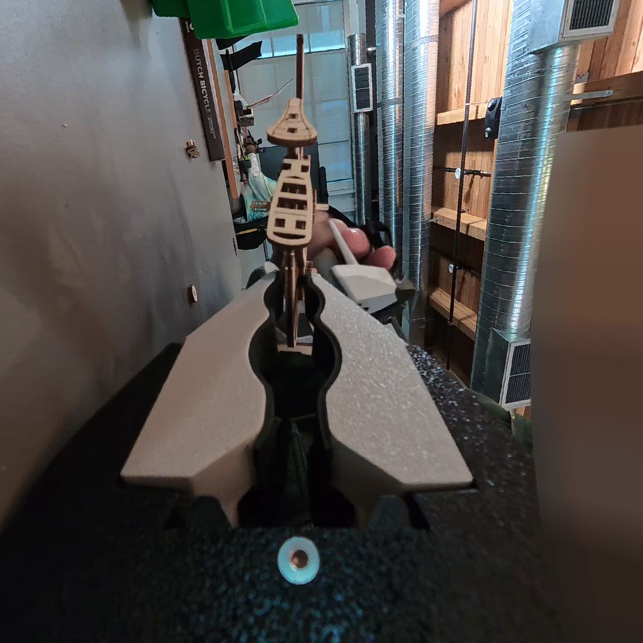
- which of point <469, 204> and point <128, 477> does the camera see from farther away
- The more distant is point <469, 204>.
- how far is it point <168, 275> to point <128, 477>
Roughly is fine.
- ~5 inches
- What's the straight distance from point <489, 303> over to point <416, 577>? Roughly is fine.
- Straight line: 138 inches.
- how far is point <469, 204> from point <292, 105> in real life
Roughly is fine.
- Approximately 206 inches.
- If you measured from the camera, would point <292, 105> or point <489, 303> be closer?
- Point <292, 105>, I think.
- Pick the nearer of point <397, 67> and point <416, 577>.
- Point <416, 577> is closer.
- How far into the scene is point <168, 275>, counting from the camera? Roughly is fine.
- Close to 7 inches.
